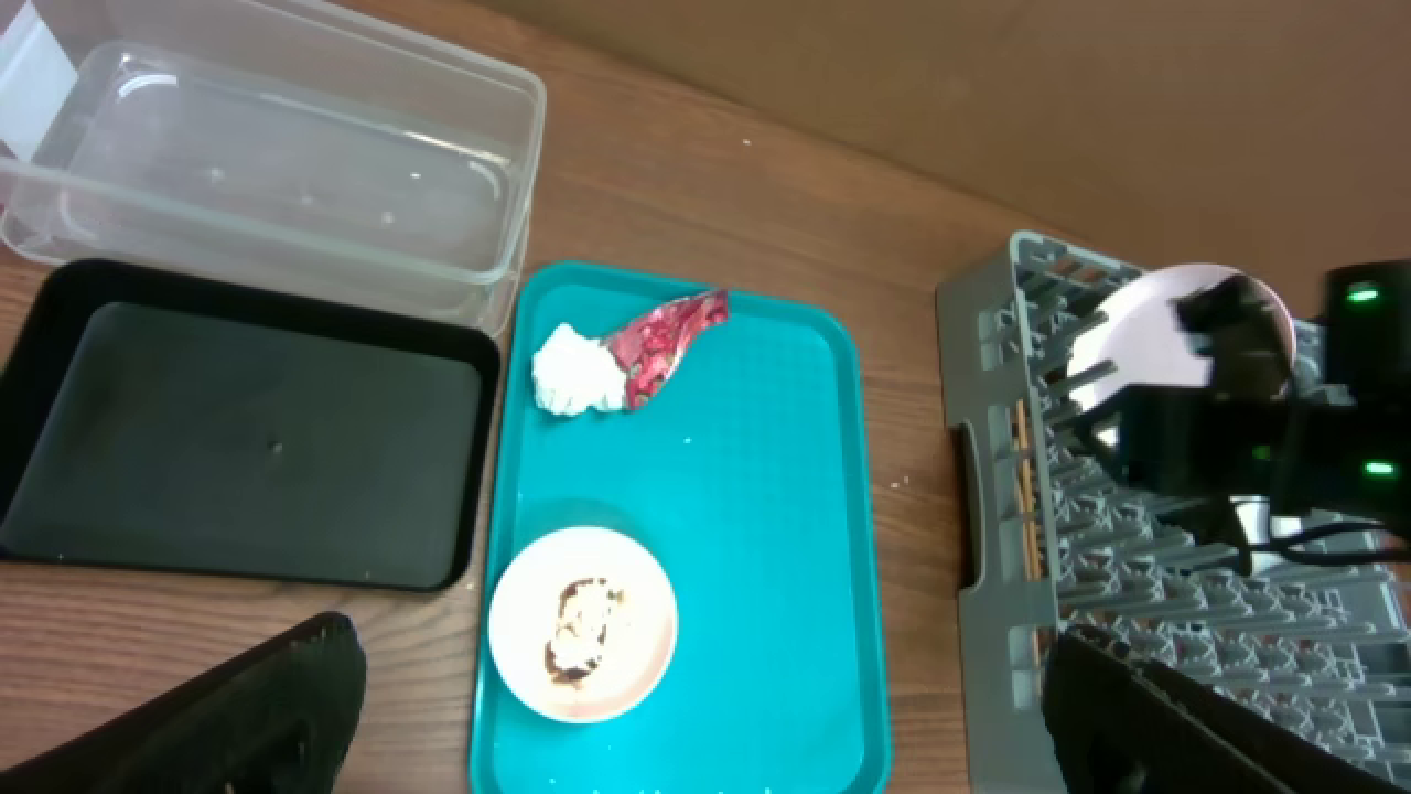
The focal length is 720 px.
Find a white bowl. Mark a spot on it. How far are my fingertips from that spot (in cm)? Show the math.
Where the fingertips would meet: pixel (699, 653), depth ≈ 9.5 cm
White bowl: pixel (580, 552), depth ≈ 48.3 cm
Forward = object depth - fingertip depth = 48.3 - 9.5 = 38.8 cm
Right of the fingertips ≈ -8.4 cm
Down from the fingertips ≈ 6.9 cm
Distance = √(forward² + right² + down²) = √(38.8² + (-8.4)² + 6.9²) = 40.3 cm
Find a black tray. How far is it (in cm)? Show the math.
Location: (248, 428)
Opposite edges: (234, 572), (256, 290)
Size in the image = √((256 - 234)² + (572 - 290)²) = 283 px
Physical size ≈ 18.2 cm
Distance from the camera = focal length × physical size / size in the image = 720 × 18.2 / 283 = 46.3 cm
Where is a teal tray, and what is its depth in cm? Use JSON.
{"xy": [722, 473], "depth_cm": 58.0}
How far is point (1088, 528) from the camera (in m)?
0.654
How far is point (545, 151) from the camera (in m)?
0.632
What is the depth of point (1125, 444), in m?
0.452
